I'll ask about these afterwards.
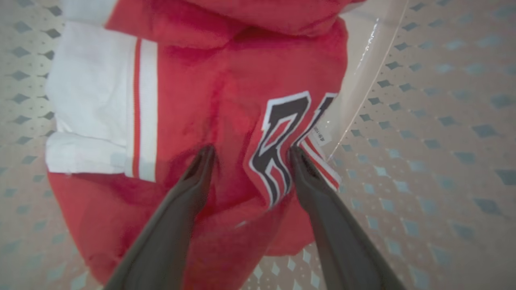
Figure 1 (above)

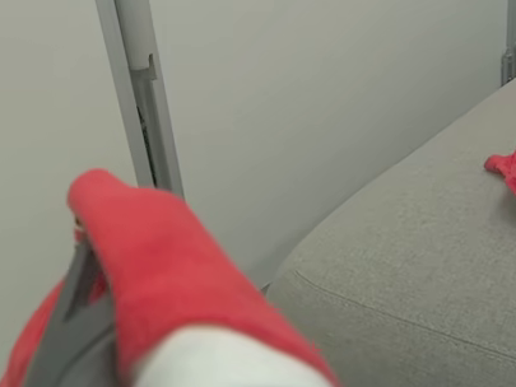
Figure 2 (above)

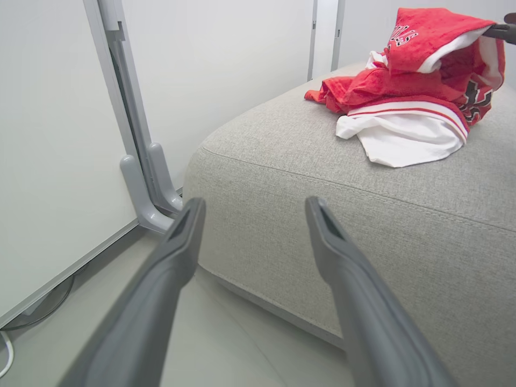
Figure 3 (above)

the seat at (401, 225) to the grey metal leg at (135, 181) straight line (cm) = 56.5
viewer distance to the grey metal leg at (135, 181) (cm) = 61.7
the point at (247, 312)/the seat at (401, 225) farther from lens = point at (247, 312)
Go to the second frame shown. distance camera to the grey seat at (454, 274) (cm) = 52.1
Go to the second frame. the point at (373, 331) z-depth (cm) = 52.0
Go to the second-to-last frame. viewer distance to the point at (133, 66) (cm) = 73.5
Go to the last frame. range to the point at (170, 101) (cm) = 65.0
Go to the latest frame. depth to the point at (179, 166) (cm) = 74.4
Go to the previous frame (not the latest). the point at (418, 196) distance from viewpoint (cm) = 63.6
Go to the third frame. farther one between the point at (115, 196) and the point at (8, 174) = point at (115, 196)
